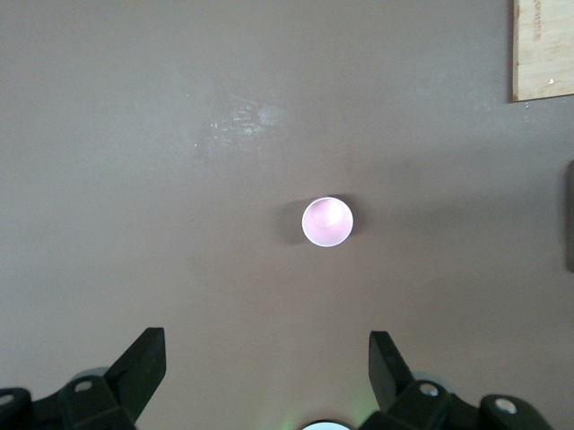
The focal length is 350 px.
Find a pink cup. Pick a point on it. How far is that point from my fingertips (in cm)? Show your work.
Where the fingertips would meet: pixel (268, 350), depth ≈ 16.4 cm
Pink cup: pixel (327, 219), depth ≈ 59.7 cm
Ahead = object depth − fingertip depth = 59.7 − 16.4 = 43.3 cm
Right of the fingertips ≈ 7.5 cm
Down from the fingertips ≈ -6.2 cm
Distance = √(ahead² + right² + down²) = √(43.3² + 7.5² + (-6.2)²) = 44.4 cm
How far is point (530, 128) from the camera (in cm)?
56.7
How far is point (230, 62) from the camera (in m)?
0.56
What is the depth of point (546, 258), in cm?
61.3
